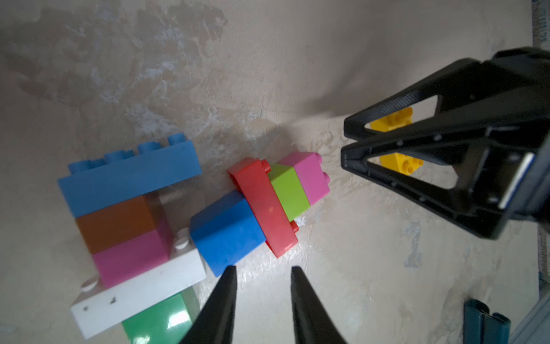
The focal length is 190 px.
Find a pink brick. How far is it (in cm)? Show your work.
Position in the image: (125, 261)
Endpoints: (128, 240), (145, 271)
Size in pixels = √((145 - 128)² + (271 - 240)²) = 35 px
Actual size ≈ 1.7 cm
Distance = focal length × actual size / size in pixels = 190 × 1.7 / 35 = 9.2 cm
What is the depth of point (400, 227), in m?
0.211
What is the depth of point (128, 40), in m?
0.115
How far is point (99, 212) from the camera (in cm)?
9.0
